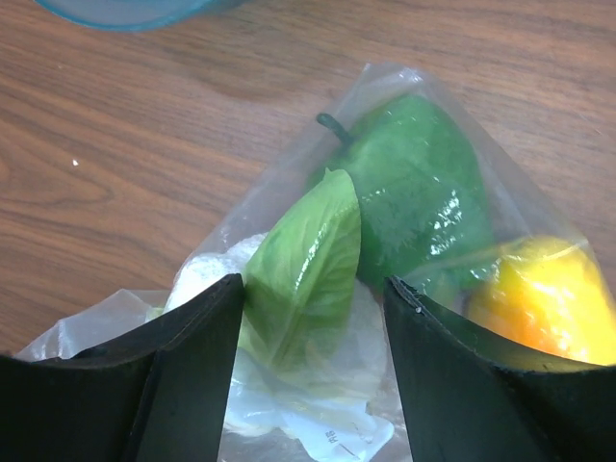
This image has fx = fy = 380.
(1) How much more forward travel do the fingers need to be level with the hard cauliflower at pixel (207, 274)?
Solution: ~8 mm.
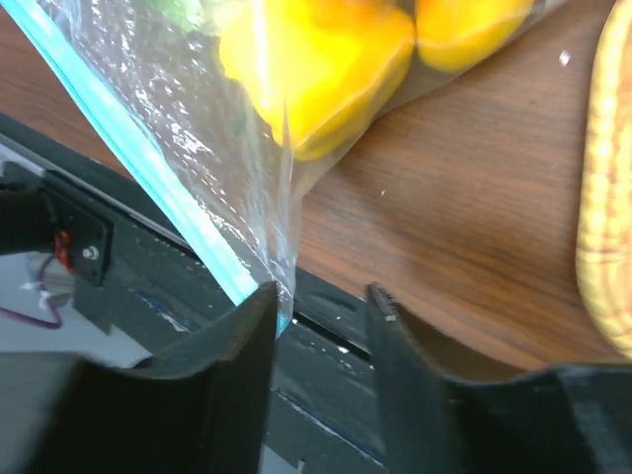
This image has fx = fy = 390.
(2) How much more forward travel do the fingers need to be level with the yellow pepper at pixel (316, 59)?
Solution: ~83 mm.
